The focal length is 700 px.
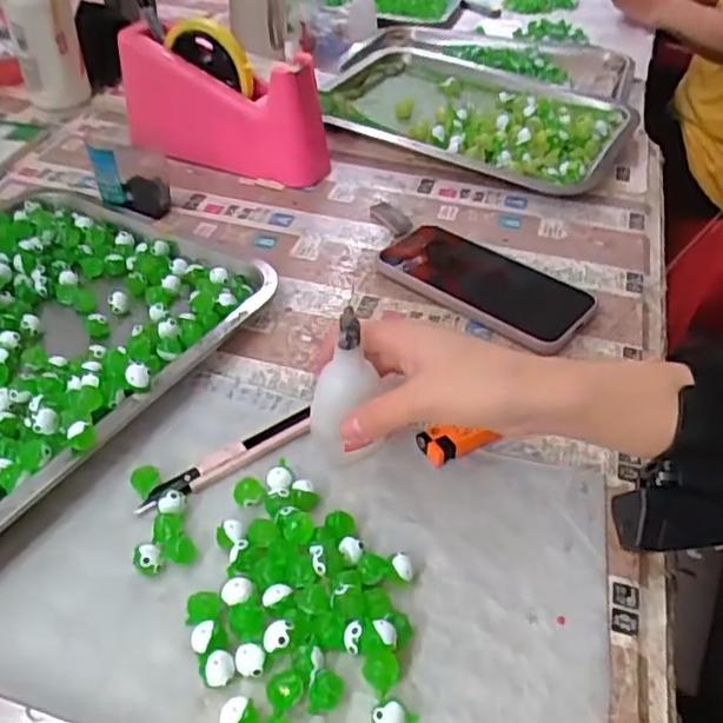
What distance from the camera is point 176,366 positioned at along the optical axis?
449 millimetres

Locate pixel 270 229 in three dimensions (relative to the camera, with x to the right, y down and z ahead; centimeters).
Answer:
(-7.9, -11.5, 60.7)

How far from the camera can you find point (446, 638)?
33.0 centimetres

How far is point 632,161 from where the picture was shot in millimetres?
700

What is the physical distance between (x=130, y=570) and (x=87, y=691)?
0.195 feet

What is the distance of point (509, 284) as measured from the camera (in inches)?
20.46

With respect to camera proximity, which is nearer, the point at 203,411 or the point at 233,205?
the point at 203,411

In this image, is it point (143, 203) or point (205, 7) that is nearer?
point (143, 203)

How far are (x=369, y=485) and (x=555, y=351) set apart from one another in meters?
0.176

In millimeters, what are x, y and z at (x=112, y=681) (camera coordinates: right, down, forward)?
(-112, 144, 314)

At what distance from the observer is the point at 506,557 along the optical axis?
36.4cm

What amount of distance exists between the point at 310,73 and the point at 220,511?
1.375ft

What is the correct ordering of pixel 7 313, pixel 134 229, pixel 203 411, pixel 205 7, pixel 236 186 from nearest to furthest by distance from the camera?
pixel 203 411 → pixel 7 313 → pixel 134 229 → pixel 236 186 → pixel 205 7

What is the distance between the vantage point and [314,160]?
26.79 inches

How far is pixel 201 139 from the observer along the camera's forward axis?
0.684m

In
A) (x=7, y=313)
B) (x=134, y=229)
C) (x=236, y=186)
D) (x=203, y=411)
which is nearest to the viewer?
(x=203, y=411)

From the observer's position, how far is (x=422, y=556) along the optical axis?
1.193ft

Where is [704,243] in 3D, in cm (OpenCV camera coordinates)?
(60.2, -20.8, 122.4)

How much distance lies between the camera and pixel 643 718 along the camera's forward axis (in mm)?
307

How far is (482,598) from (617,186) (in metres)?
0.479

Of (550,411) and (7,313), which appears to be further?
(7,313)

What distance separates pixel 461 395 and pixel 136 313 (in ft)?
0.941

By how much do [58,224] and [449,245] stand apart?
0.316m
